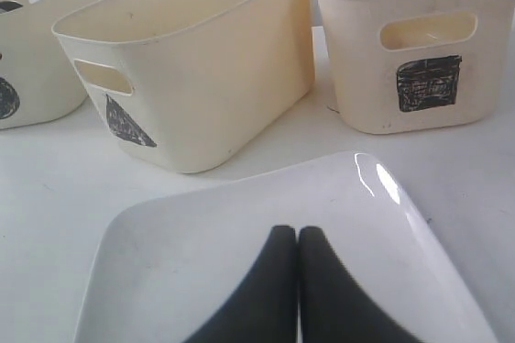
1. How big is the sideways gap from the hand to the white square plate at (184, 248), and which way?
0.087 meters to the left
2. how far till the fingertips are even with the white square plate at (184, 248)
0.216 meters
